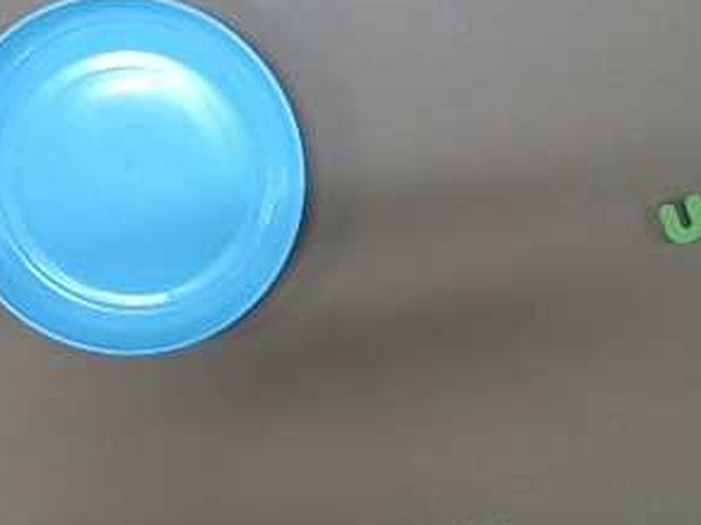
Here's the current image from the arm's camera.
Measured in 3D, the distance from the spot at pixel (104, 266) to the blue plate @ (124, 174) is 5 cm.
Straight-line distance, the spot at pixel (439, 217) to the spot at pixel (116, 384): 21 cm.
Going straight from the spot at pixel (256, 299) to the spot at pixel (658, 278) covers 22 cm.
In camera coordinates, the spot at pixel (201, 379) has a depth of 55 cm.
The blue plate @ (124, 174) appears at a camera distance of 51 cm.
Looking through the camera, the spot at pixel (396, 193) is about 52 cm away.
